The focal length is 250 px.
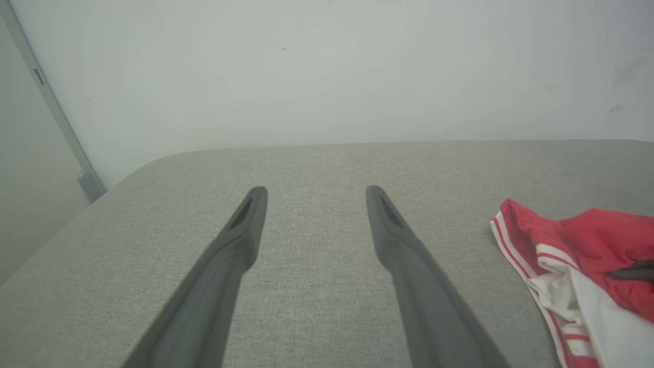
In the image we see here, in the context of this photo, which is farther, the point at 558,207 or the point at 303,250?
the point at 558,207

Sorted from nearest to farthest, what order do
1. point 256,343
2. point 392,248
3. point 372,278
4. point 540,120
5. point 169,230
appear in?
point 392,248 < point 256,343 < point 372,278 < point 169,230 < point 540,120

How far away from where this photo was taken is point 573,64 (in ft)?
1.880

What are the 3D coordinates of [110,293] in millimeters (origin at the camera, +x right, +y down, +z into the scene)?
(-201, 111, 220)

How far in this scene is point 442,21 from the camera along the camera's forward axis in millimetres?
532

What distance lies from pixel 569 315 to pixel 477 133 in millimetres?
575

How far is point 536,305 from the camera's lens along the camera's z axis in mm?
198

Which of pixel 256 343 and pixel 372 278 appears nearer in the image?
pixel 256 343

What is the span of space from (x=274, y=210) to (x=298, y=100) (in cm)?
38.7

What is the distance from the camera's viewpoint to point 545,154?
40.8cm

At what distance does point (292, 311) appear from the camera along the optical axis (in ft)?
0.663

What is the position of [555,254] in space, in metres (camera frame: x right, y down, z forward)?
(0.188, 0.067, 0.199)

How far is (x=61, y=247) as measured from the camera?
0.280 meters

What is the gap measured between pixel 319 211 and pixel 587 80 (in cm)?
77.0

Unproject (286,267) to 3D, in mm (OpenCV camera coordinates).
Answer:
(-39, 89, 236)

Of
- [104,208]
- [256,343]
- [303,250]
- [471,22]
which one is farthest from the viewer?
[471,22]

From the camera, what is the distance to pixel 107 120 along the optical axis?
0.650 metres

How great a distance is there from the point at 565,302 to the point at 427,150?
294mm

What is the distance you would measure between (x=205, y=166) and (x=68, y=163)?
0.562m

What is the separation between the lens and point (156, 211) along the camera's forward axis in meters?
0.320

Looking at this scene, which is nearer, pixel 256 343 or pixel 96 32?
pixel 256 343

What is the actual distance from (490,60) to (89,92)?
3.247 ft

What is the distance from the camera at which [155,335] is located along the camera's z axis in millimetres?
53
